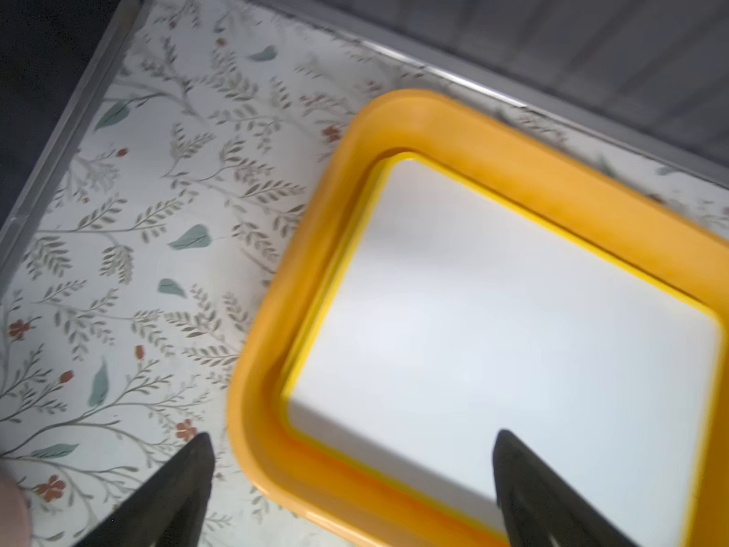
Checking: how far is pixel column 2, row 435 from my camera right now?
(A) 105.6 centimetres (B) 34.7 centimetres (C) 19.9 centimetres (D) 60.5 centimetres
(C) 19.9 centimetres
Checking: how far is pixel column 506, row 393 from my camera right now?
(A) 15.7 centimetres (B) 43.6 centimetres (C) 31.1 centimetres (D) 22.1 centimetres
(D) 22.1 centimetres
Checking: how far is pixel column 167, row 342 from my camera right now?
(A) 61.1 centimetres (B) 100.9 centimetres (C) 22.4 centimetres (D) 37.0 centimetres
(C) 22.4 centimetres
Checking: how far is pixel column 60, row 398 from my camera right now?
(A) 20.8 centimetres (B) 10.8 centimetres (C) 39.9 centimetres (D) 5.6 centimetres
(A) 20.8 centimetres
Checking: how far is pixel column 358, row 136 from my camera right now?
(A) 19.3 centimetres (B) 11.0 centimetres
(A) 19.3 centimetres
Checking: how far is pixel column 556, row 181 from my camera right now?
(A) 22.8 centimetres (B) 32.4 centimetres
(A) 22.8 centimetres
